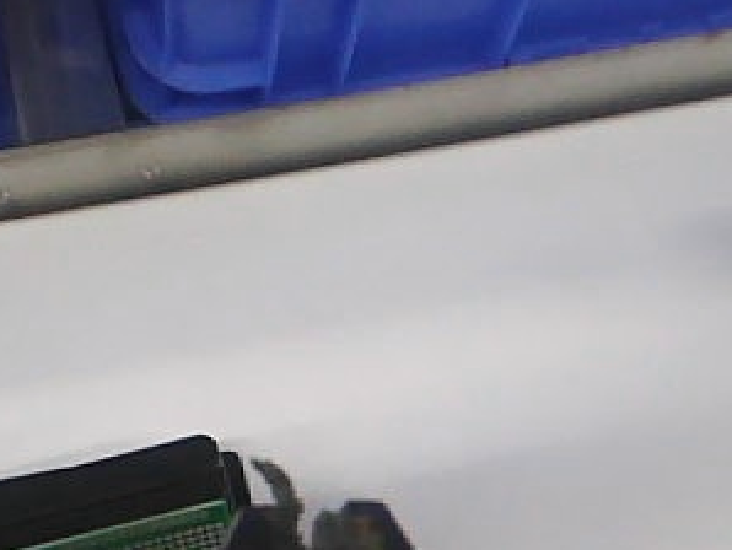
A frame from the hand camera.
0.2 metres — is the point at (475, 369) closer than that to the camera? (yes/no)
no
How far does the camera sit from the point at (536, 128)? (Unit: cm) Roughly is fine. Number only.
51
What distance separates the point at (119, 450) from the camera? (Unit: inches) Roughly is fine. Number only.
16
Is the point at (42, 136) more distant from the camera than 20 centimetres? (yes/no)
yes
